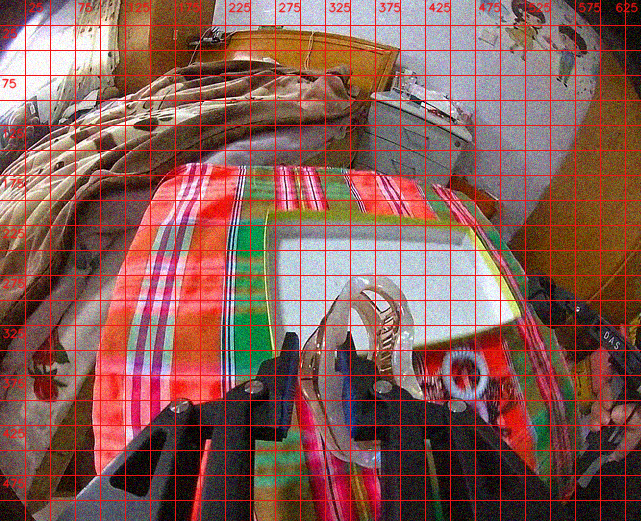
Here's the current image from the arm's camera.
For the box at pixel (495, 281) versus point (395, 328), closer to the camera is point (395, 328).
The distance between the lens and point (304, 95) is 75.5 cm.
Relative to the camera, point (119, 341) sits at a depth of 15.4 cm.
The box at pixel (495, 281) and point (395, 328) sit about 24.1 cm from each other.
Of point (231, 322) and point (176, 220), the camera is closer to point (231, 322).
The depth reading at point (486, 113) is 83.7 cm.
